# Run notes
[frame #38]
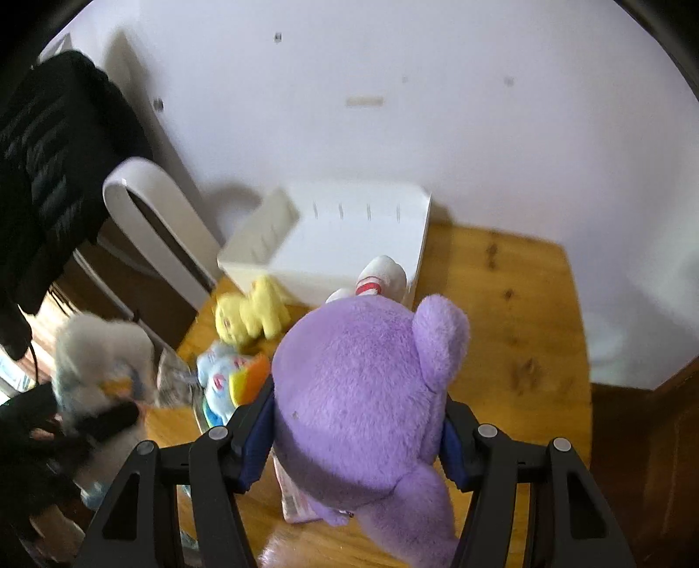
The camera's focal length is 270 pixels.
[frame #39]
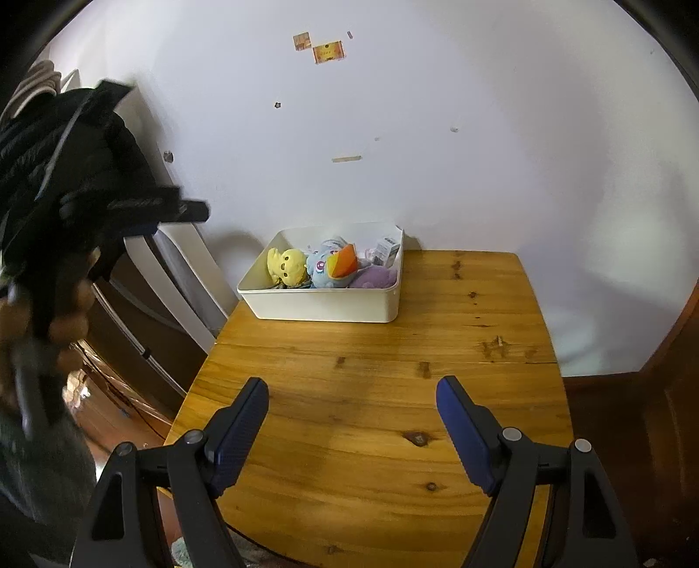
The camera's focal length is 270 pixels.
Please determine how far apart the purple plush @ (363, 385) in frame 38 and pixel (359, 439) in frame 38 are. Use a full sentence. A string stretched from the purple plush @ (363, 385) in frame 38 to pixel (359, 439) in frame 38 would measure 17 millimetres.
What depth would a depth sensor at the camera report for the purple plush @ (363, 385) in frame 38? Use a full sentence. The image puts the purple plush @ (363, 385) in frame 38 at a depth of 79 millimetres.
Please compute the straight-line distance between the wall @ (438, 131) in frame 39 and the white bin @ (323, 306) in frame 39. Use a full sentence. The actual distance between the wall @ (438, 131) in frame 39 and the white bin @ (323, 306) in frame 39 is close to 417 millimetres.
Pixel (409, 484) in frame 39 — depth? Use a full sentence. In camera coordinates, pixel (409, 484) in frame 39 has a depth of 256 millimetres.
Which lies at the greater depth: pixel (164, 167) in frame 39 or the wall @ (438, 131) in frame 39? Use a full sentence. Looking at pixel (164, 167) in frame 39 and the wall @ (438, 131) in frame 39, the one further back is pixel (164, 167) in frame 39.
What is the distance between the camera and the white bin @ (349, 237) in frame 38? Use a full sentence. The distance between the lens and the white bin @ (349, 237) in frame 38 is 489 millimetres.
